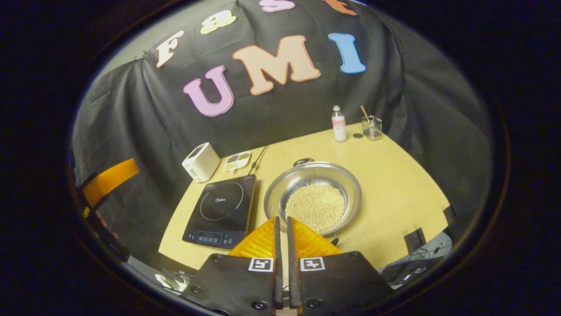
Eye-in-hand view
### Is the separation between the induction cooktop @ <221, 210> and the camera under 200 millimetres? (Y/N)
N

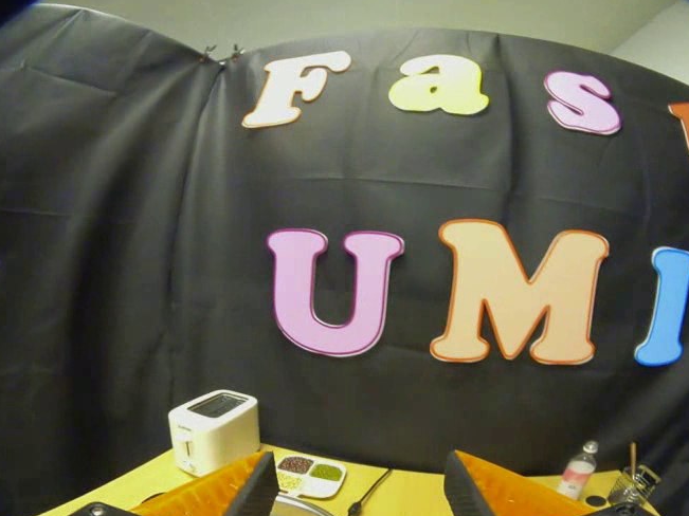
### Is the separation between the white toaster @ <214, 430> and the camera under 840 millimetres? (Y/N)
Y

